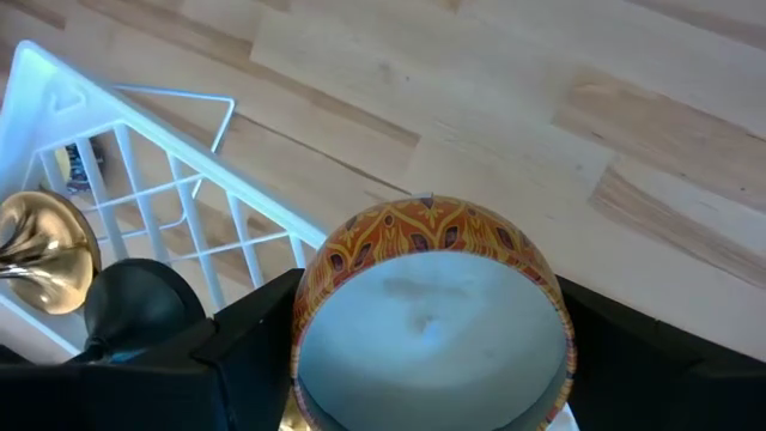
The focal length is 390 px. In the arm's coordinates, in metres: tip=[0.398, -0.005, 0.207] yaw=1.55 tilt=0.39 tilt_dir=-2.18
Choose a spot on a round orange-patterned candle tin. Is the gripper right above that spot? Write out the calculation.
Round orange-patterned candle tin: at (431, 317)
Where the gripper would land: (422, 287)
Gap right in the image ≈ 0.007 m
Gap up in the image ≈ 0.000 m
Image right, in the arm's axes = (cos(yaw), sin(yaw)) = (cos(1.55), sin(1.55)) = (0.021, 1.000)
Image up, in the arm's axes = (-sin(yaw), cos(yaw)) = (-1.000, 0.021)
Move = gap right × image right + gap up × image up = 0.007 × (0.021, 1.000) + 0.000 × (-1.000, 0.021) = (0.000, 0.007) m
Target = tip + move = (0.398, -0.005) + (0.000, 0.007) = (0.398, 0.002) m
Distance to move = √(0.000² + 0.007²) = 0.007 m
Lined up (within 0.02 m)? 0.007 < 0.02, so yes
